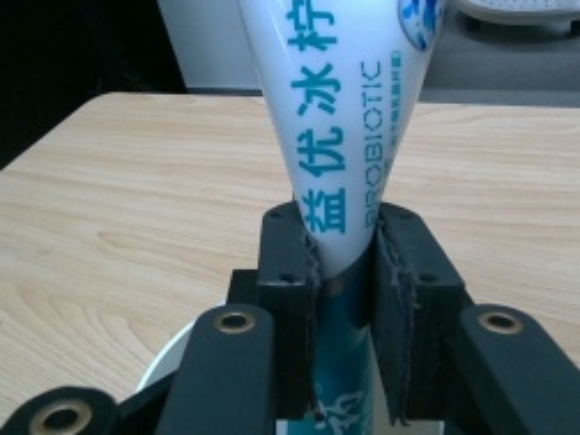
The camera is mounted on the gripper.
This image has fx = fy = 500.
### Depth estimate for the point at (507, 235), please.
264 mm.

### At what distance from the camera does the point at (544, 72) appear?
1515 mm.

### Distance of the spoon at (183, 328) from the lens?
Can't see any spoon.

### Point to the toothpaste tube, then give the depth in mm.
(337, 109), 77 mm

